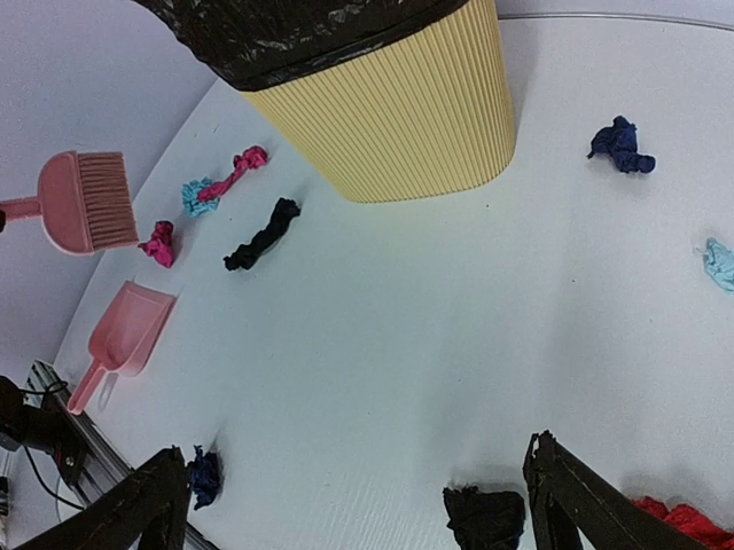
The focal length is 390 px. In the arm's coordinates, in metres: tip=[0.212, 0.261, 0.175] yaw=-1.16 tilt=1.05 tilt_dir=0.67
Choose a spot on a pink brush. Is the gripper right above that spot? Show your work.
Pink brush: pixel (83, 203)
Going straight down, the gripper lands at: (472, 475)
Gap right in the image ≈ -0.327 m
Gap up in the image ≈ 0.247 m
Image right, in the arm's axes = (cos(yaw), sin(yaw)) = (cos(-1.16), sin(-1.16)) = (0.399, -0.917)
Image up, in the arm's axes = (-sin(yaw), cos(yaw)) = (0.917, 0.399)
Move = gap right × image right + gap up × image up = -0.327 × (0.399, -0.917) + 0.247 × (0.917, 0.399) = (0.096, 0.398) m
Target = tip + move = (0.212, 0.261) + (0.096, 0.398) = (0.308, 0.659) m
Distance to move = √(0.096² + 0.398²) = 0.409 m
Lined up (within 0.02 m)? 0.409 ≥ 0.02, so no
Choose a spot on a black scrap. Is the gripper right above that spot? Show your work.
Black scrap: pixel (243, 258)
Going straight down, the gripper lands at: (472, 475)
Gap right in the image ≈ -0.208 m
Gap up in the image ≈ 0.226 m
Image right, in the arm's axes = (cos(yaw), sin(yaw)) = (cos(-1.16), sin(-1.16)) = (0.399, -0.917)
Image up, in the arm's axes = (-sin(yaw), cos(yaw)) = (0.917, 0.399)
Move = gap right × image right + gap up × image up = -0.208 × (0.399, -0.917) + 0.226 × (0.917, 0.399) = (0.124, 0.281) m
Target = tip + move = (0.212, 0.261) + (0.124, 0.281) = (0.336, 0.542) m
Distance to move = √(0.124² + 0.281²) = 0.307 m
Lined up (within 0.02 m)? 0.307 ≥ 0.02, so no
